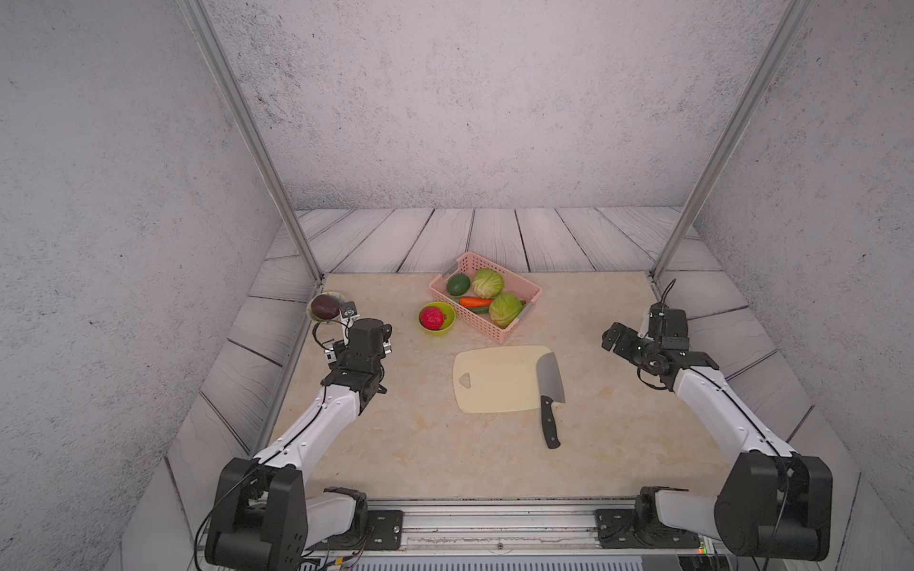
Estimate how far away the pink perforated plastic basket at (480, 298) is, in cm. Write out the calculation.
Edge pixels: (463, 331), (497, 265)
True size: about 24.3 cm
Apparent size = sqrt((497 - 463)^2 + (331 - 265)^2) = 74 px
Focal length: about 360 px
Depth = focal length * true size / apparent size = 360 * 24.3 / 74 = 118.2 cm
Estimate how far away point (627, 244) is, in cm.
117.8
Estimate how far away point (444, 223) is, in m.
1.115
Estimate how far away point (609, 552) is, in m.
0.721
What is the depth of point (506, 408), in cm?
92.0
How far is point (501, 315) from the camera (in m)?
1.035
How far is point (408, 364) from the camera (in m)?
1.014
